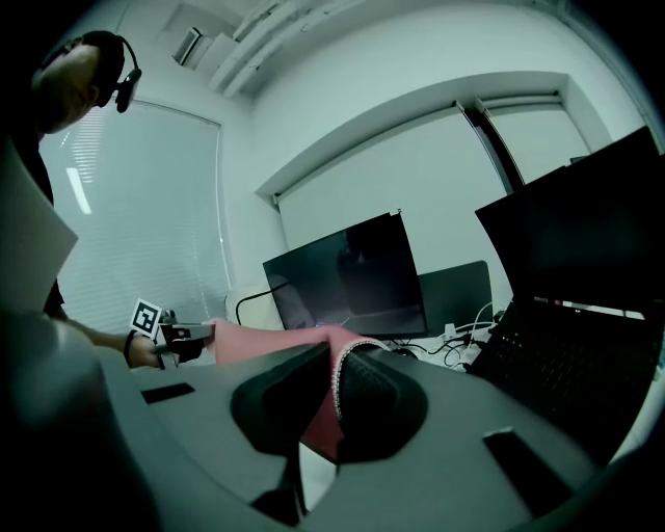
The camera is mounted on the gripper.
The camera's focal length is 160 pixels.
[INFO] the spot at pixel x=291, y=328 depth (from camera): 68.7cm.
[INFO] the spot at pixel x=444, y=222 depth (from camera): 61.2cm.
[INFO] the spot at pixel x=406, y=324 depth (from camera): 42.1cm.
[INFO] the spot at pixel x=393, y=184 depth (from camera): 70.0cm.
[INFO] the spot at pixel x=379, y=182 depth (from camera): 73.0cm.
